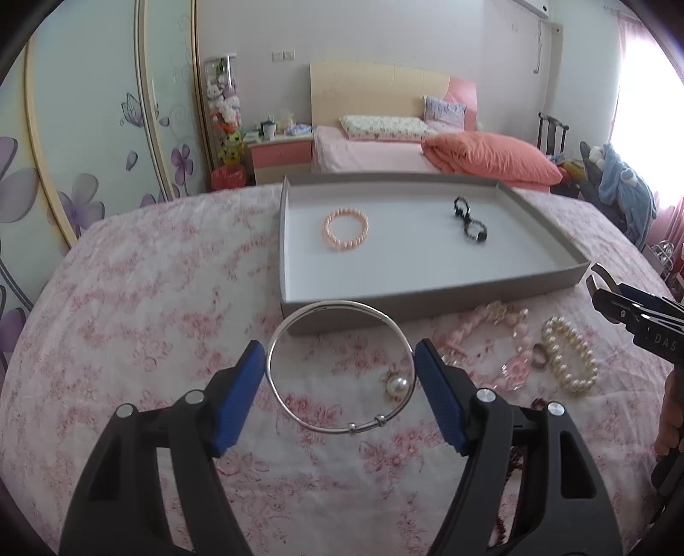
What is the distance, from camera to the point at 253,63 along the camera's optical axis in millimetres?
1419

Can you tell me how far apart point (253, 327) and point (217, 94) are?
1989 millimetres

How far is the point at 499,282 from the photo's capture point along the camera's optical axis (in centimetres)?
17.3

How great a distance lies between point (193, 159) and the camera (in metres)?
1.545

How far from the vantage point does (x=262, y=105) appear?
5.526 feet

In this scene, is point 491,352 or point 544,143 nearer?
point 491,352

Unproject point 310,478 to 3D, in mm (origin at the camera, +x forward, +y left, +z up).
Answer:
(111, 16, -107)

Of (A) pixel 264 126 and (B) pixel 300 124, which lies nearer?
(A) pixel 264 126

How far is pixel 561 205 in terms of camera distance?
15.47 inches

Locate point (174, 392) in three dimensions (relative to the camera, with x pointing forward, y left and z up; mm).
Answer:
(140, 113, -77)

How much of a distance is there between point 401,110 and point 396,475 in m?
2.309

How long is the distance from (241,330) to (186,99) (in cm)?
196.6

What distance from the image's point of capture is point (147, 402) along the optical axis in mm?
131

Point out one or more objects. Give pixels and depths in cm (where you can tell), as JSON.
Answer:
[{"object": "black bead bracelet", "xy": [469, 220]}, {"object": "thin silver bangle", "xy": [340, 368]}, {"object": "pearl charm", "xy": [396, 386], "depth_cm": 15.0}, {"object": "flowered bedspread", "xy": [149, 300], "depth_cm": 19.8}, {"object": "tray", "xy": [432, 307], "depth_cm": 18.0}, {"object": "pink bead bracelet", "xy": [345, 229]}]

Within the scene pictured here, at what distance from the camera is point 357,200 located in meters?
0.319

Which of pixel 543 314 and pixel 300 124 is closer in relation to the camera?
pixel 543 314

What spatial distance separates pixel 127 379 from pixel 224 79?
2.031 m

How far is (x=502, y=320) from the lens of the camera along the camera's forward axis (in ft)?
0.618
